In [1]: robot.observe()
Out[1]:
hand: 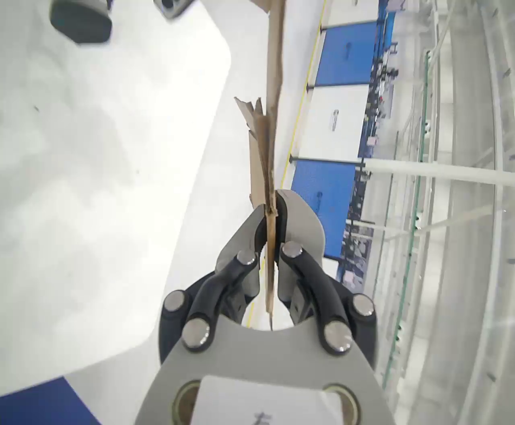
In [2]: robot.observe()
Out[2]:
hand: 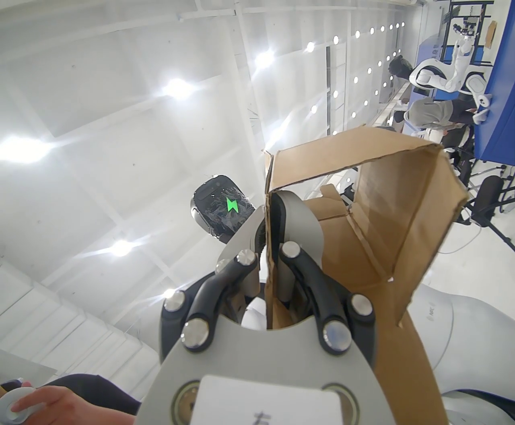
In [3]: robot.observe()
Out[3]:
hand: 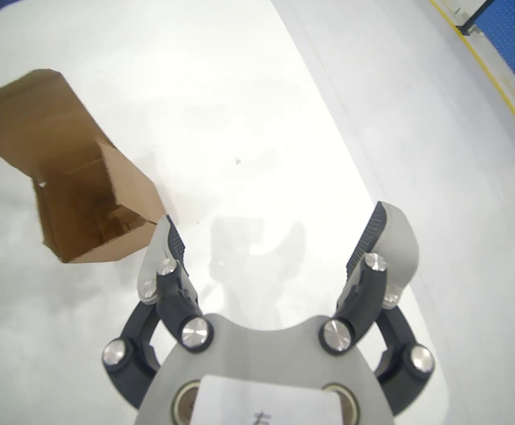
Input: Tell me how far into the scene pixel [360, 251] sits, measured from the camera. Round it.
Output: 0.1 m
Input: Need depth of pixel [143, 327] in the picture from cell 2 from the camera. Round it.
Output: 3.3 m
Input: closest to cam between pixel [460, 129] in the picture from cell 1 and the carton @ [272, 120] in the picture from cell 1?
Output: the carton @ [272, 120] in the picture from cell 1
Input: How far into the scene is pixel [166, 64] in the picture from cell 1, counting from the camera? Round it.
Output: 0.5 m
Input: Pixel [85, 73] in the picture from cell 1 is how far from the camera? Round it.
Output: 0.3 m
